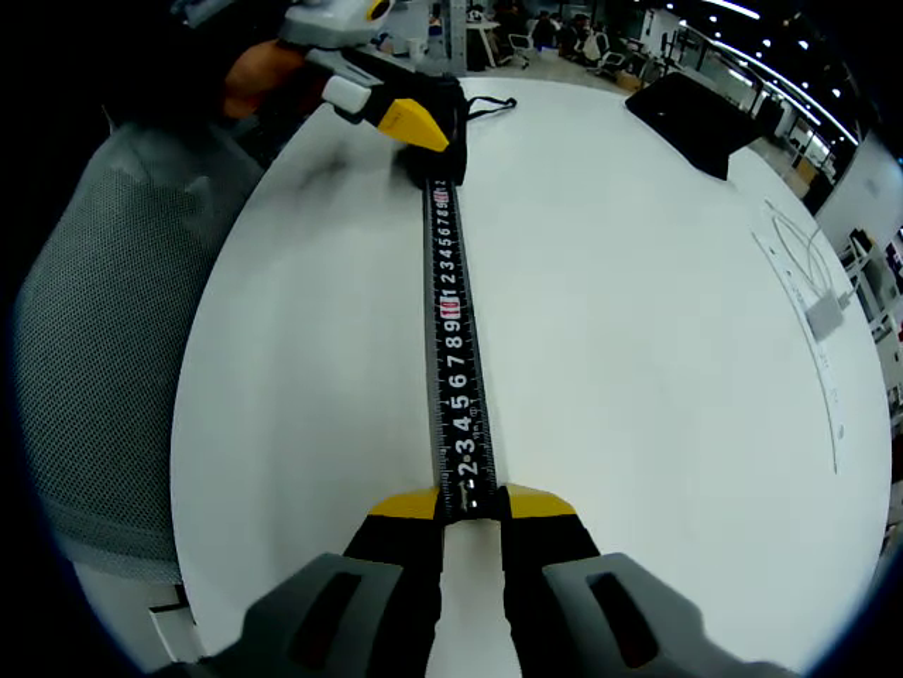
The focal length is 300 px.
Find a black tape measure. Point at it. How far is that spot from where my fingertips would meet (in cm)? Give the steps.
Where the fingertips would meet: pixel (471, 483), depth ≈ 12.5 cm
Black tape measure: pixel (462, 441), depth ≈ 12.0 cm
Ahead = object depth - fingertip depth = 12.0 - 12.5 = -0.5 cm
Right of the fingertips ≈ -0.4 cm
Down from the fingertips ≈ -2.2 cm
Straight-line distance = √(ahead² + right² + down²) = √((-0.5)² + (-0.4)² + (-2.2)²) = 2.3 cm
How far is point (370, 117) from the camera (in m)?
0.15
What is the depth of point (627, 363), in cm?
15.3
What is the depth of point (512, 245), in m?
0.19
